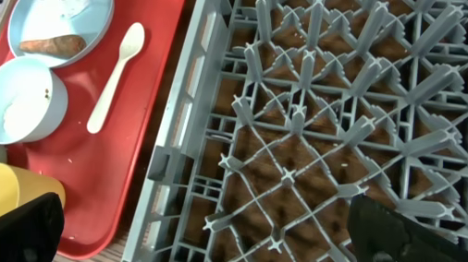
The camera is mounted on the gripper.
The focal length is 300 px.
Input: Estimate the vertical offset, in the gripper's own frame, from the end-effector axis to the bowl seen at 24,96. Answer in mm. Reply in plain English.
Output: The up/down offset of the bowl seen at 24,96 from the tool axis, in the gripper's frame, is 106 mm down.
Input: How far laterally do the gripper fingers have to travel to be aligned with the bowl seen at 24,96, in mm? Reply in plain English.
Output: Relative to the jaws, the side-to-side position of the bowl seen at 24,96 is 266 mm left.
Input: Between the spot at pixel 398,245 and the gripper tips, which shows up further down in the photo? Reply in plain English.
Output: The spot at pixel 398,245 is further down in the photo.
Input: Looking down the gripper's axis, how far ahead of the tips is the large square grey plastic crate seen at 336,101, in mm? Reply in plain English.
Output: Along where the gripper points, the separation between its tips and the large square grey plastic crate seen at 336,101 is 223 mm.
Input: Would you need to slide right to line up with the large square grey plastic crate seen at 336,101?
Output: Yes.
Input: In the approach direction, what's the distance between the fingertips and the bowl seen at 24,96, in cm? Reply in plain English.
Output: The forward distance from the fingertips along the gripper's pointing direction to the bowl seen at 24,96 is 32.4 cm.
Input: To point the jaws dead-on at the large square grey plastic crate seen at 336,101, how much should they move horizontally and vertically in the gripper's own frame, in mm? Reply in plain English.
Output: The sideways and vertical offset from the gripper's axis to the large square grey plastic crate seen at 336,101 is 140 mm right and 65 mm down.
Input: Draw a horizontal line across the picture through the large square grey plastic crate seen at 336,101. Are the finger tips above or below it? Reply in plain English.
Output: In the picture, the finger tips are below the large square grey plastic crate seen at 336,101.
